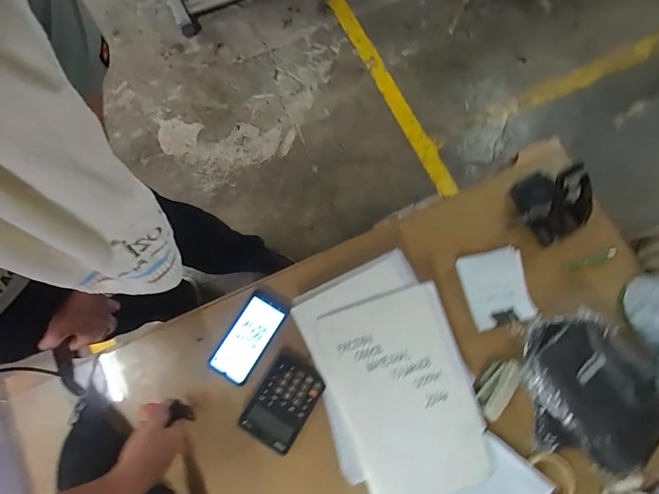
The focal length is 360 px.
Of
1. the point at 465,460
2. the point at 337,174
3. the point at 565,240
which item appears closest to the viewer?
the point at 465,460

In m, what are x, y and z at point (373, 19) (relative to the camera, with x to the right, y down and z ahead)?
(0.208, -1.069, 1.675)

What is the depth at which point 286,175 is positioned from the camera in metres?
1.441

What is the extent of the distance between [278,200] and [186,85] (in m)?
0.648

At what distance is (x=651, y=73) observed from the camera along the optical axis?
1.557 meters

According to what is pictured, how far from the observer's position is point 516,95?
4.971 feet

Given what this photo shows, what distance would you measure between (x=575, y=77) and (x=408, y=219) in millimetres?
1309

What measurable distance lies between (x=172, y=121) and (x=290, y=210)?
0.626 m

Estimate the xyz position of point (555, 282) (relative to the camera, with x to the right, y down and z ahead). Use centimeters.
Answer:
(45.6, 7.1, 71.6)

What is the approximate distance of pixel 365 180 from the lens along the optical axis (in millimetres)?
1414

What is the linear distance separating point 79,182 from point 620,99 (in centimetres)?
216.8

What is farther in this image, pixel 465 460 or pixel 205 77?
pixel 205 77

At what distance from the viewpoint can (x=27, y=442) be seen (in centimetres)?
61.1

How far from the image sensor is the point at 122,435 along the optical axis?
0.628m

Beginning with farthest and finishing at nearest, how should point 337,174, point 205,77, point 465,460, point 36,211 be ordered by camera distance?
point 205,77, point 337,174, point 465,460, point 36,211

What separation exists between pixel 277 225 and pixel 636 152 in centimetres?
176.0

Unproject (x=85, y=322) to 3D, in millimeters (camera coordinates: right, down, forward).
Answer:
(-382, 119, 558)

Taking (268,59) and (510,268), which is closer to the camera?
(510,268)

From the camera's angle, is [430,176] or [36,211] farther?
[430,176]

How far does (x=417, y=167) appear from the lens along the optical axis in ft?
4.778

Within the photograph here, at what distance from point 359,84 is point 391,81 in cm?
14.3

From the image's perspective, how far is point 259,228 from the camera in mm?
1409

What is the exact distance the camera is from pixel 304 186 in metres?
1.419
